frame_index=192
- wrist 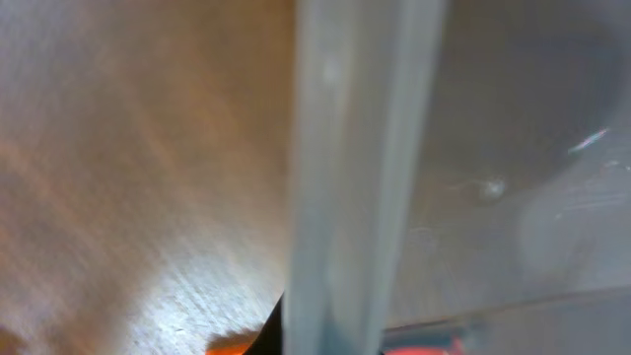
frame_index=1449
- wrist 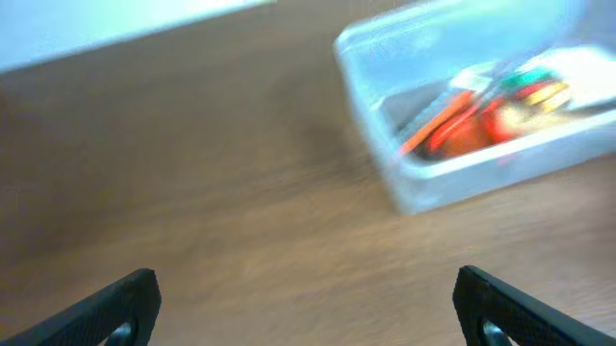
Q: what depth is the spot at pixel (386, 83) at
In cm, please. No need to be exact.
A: About 38 cm
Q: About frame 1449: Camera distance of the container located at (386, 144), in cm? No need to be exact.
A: About 26 cm
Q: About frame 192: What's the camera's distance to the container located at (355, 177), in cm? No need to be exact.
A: About 22 cm
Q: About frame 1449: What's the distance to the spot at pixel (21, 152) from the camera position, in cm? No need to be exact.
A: About 45 cm
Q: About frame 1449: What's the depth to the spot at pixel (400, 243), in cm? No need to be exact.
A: About 29 cm
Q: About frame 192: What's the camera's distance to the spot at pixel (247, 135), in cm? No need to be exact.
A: About 19 cm
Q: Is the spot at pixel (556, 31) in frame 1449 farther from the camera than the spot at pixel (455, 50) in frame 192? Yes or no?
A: Yes
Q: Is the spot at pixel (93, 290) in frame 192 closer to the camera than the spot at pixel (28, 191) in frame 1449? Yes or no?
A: Yes
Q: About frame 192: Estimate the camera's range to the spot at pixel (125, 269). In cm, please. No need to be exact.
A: About 22 cm
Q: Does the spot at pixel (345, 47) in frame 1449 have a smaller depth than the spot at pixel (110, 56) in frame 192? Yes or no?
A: No
